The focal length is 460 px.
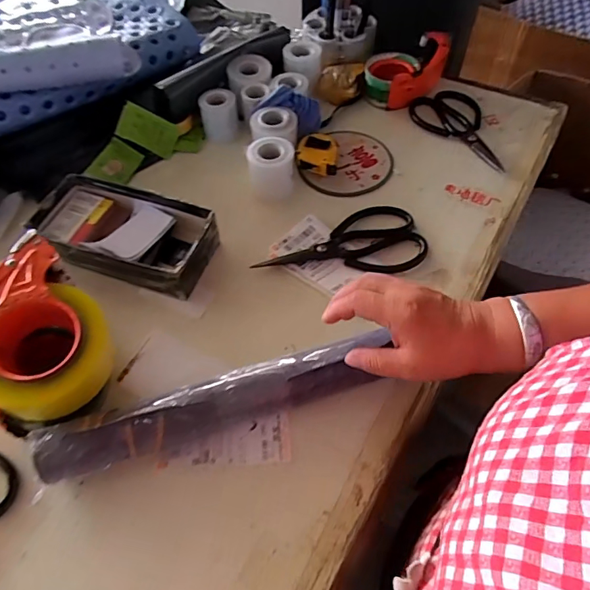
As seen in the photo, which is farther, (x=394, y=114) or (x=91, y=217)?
(x=394, y=114)

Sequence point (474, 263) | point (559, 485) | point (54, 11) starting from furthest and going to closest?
point (54, 11) > point (474, 263) > point (559, 485)

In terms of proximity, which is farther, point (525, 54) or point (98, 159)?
point (525, 54)

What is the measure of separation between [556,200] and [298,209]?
106.2 centimetres

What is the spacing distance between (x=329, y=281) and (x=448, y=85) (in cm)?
41.3

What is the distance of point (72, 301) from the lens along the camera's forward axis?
1.420 ft

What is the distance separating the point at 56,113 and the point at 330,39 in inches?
17.08

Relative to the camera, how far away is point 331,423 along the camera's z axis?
0.457m

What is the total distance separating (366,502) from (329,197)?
0.382 m

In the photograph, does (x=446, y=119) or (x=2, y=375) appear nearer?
(x=2, y=375)

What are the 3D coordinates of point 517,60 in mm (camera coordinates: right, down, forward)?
(648, -682, 1369)

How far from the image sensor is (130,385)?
485 mm

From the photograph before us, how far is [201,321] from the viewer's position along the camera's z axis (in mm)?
523

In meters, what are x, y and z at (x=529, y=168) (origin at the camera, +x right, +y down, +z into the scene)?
(0.326, -0.176, 0.655)

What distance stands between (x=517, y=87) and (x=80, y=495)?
4.299 ft

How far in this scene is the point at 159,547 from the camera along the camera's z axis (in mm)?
402

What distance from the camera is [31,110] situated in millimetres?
632

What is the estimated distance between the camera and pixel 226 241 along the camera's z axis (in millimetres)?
579

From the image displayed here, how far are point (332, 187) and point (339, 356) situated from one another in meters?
0.280

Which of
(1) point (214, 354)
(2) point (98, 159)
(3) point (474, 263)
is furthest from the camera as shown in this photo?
(2) point (98, 159)

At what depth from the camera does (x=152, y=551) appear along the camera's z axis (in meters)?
0.400

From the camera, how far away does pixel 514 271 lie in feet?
3.780

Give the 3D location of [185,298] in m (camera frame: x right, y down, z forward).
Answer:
(-0.130, 0.005, 0.541)
